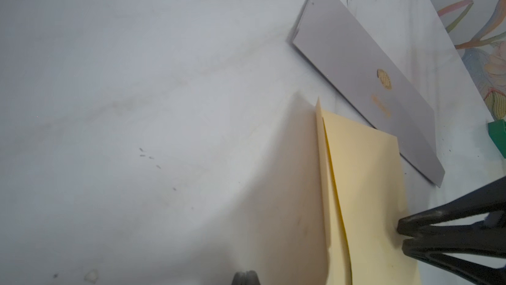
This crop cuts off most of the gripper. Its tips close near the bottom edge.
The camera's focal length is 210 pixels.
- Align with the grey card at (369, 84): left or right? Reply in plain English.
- Right!
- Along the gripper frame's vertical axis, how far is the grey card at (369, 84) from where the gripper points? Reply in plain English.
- Moving 64 millimetres up aligns it.
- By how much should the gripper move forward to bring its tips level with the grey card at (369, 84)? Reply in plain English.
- Approx. 157 millimetres.
